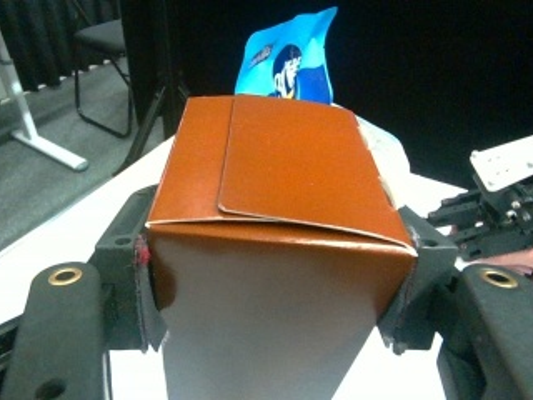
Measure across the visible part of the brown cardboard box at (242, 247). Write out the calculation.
True span: about 5.3 cm
Edges: (150, 247), (412, 247)
Span in the image = 412 - 150 = 262 px
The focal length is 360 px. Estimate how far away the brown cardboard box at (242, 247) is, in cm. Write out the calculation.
Distance from the camera = focal length * true span / span in the image = 360 * 5.3 / 262 = 7.3 cm
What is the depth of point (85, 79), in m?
2.38
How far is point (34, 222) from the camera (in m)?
1.35
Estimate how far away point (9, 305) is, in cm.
36.9
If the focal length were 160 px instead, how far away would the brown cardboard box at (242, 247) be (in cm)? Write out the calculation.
Distance from the camera = focal length * true span / span in the image = 160 * 5.3 / 262 = 3.2 cm
